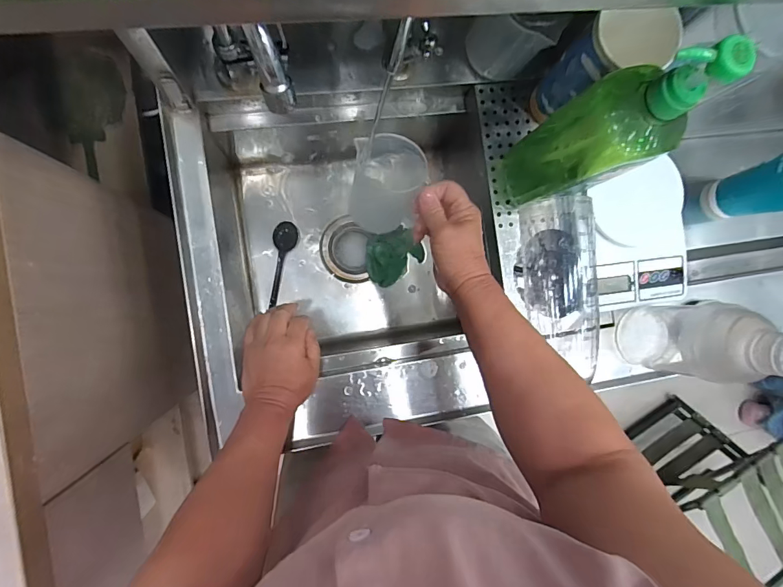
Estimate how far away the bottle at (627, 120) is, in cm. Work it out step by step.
Edges: (499, 172), (754, 64)
Physical size: about 27.9 cm
Size in pixels = sqrt((754 - 499)^2 + (172 - 64)^2) = 277 px
Focal length: about 420 px
Distance = focal length * physical size / size in pixels = 420 * 27.9 / 277 = 42.3 cm
